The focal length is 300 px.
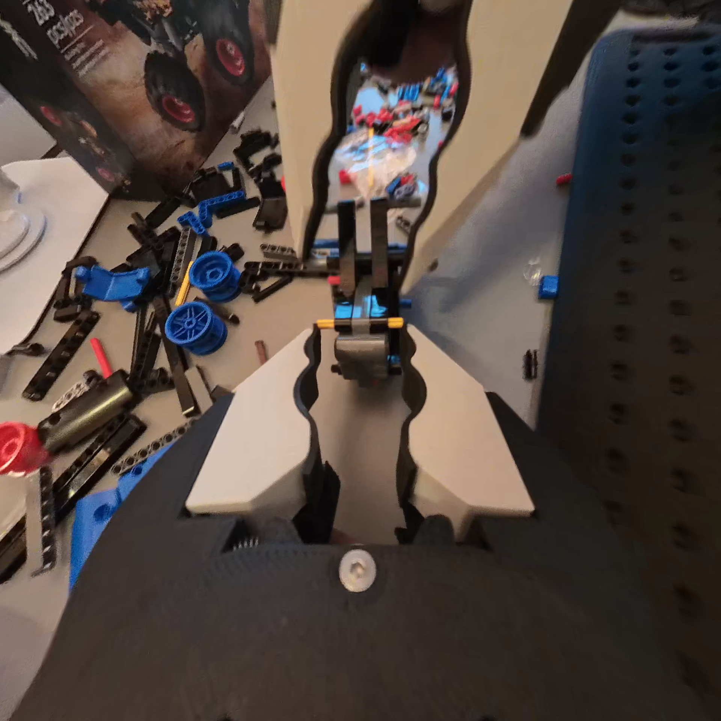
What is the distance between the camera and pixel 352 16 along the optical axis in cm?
8.4

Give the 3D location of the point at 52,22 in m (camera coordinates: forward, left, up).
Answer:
(0.172, 0.175, 0.192)

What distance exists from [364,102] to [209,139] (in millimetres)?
150

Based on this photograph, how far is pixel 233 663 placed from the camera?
0.040 metres

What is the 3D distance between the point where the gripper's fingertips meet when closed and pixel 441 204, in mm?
67

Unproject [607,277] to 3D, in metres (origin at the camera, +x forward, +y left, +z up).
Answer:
(0.164, -0.134, 0.045)

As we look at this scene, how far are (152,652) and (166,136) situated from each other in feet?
1.078

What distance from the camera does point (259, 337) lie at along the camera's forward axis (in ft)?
0.661

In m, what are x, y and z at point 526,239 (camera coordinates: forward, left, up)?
(0.204, -0.112, 0.081)

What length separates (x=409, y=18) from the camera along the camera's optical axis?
10.9cm

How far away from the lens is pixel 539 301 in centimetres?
18.5

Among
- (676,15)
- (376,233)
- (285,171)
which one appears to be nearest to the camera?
(285,171)

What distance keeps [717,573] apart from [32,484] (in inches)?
12.37

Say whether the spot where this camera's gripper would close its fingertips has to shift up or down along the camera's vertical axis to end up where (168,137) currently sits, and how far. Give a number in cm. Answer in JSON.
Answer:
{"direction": "up", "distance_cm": 16.6}

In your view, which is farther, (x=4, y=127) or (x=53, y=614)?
(x=4, y=127)

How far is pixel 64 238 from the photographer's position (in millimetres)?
262

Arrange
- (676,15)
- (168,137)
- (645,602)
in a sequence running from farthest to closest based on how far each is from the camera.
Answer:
1. (676,15)
2. (168,137)
3. (645,602)

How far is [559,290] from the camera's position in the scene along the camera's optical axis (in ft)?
0.588

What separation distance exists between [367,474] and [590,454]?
0.336 ft

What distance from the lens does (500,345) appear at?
0.582 feet

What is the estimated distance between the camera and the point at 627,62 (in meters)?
0.230

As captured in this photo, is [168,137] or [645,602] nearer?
[645,602]

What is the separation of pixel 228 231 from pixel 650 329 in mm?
283

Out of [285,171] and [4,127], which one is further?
[4,127]

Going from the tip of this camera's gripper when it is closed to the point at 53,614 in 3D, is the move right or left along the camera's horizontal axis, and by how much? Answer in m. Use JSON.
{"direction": "left", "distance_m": 0.155}

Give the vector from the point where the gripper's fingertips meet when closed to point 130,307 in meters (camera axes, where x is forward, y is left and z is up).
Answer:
(0.067, 0.166, 0.023)

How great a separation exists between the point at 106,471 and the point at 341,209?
0.654 ft
